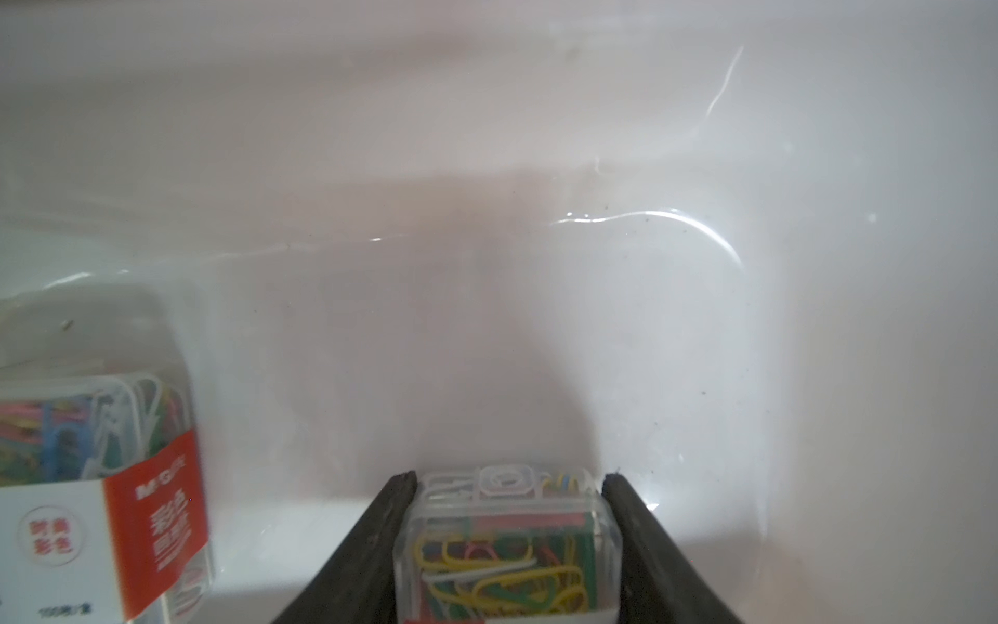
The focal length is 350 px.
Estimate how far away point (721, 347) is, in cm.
9.7
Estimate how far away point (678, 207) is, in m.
0.090
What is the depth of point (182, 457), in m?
0.092
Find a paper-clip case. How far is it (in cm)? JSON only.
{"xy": [507, 544], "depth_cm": 7.1}
